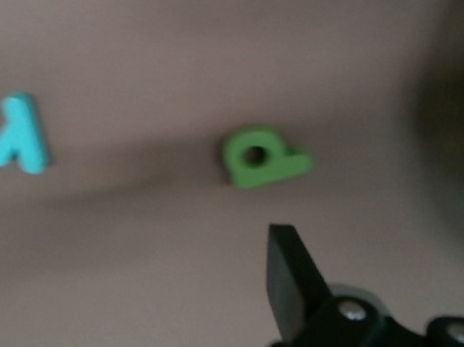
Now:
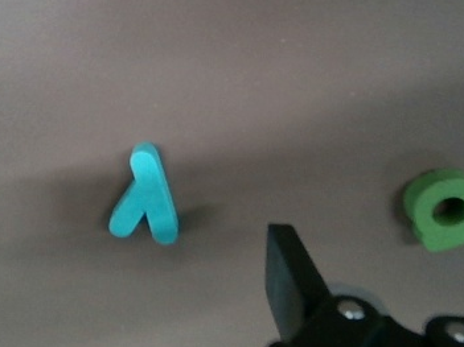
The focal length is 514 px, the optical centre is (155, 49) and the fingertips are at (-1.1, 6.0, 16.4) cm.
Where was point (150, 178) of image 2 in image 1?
[21, 120]
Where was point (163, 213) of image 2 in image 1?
[32, 149]
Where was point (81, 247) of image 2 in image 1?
out of view
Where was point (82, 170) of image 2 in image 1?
out of view
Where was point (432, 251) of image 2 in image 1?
[241, 189]
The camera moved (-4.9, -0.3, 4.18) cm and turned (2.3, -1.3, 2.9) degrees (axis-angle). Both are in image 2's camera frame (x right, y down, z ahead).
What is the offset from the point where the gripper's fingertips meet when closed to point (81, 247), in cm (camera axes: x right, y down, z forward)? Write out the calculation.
Match in image 1: out of view, so can't triangulate
Estimated depth ≈ 18.4 cm
Right of the camera = (x − centre x) × depth / focal length = (81 − 155) × 18.4 / 514 = -2.6 cm
Down from the camera = (y − centre y) × depth / focal length = (247 − 49) × 18.4 / 514 = 7.1 cm
From the fingertips = (right, down, depth) − fingertips = (-2.6, 7.1, 18.4) − (-1.1, 6.0, 16.4) = (-1.5, 1.1, 2.0) cm
Between the fingers? no
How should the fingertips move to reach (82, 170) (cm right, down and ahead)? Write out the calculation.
Match in image 1: out of view, so can't triangulate
Estimated depth ≈ 17.9 cm
Right of the camera = (x − centre x) × depth / focal length = (82 − 155) × 17.9 / 514 = -2.5 cm
Down from the camera = (y − centre y) × depth / focal length = (170 − 49) × 17.9 / 514 = 4.2 cm
From the fingertips = (right, down, depth) − fingertips = (-2.5, 4.2, 17.9) − (-1.1, 6.0, 16.4) = (-1.4, -1.8, 1.5) cm
Between the fingers? no
